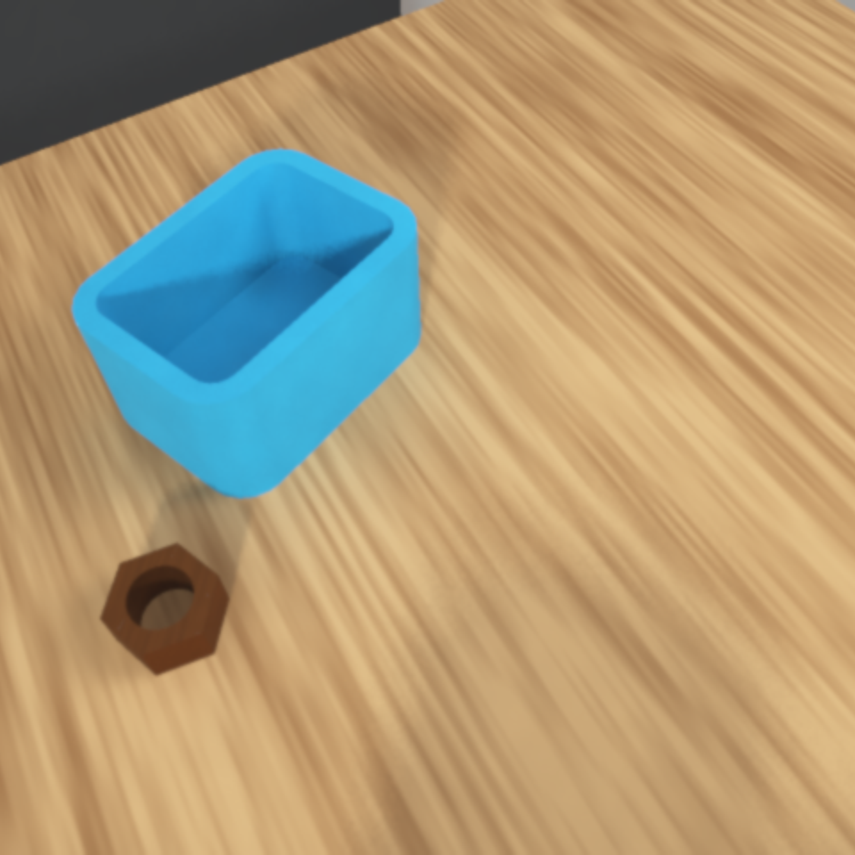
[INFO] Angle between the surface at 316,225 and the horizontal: 90°
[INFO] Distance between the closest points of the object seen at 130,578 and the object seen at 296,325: 2.2 cm
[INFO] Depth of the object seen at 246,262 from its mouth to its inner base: 3.7 cm
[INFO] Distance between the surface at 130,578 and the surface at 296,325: 7.4 cm
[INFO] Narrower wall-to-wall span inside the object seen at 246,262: 4.9 cm
